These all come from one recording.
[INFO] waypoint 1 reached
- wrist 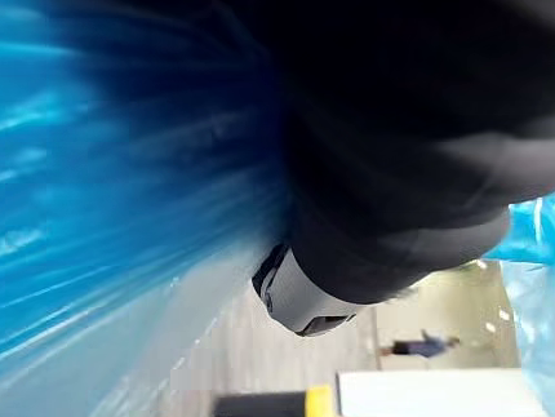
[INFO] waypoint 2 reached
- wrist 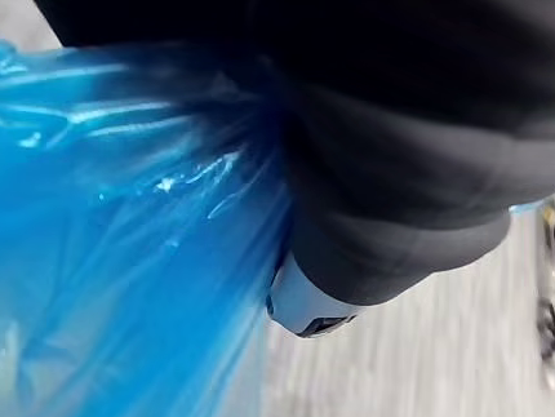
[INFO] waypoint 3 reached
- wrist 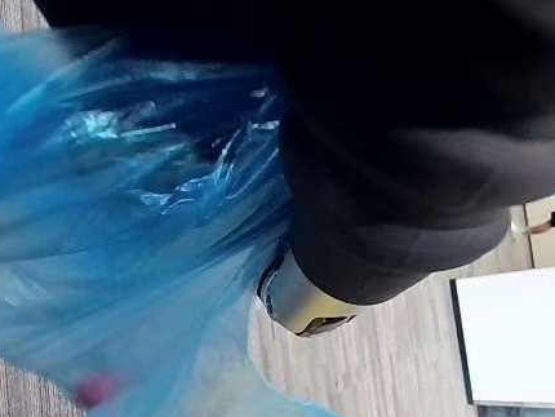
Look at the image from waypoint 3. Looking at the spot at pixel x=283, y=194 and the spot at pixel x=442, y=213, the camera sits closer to the spot at pixel x=442, y=213.
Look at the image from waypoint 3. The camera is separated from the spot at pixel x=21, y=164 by 0.101m.
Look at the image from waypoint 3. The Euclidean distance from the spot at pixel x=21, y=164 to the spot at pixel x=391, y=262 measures 0.090m.
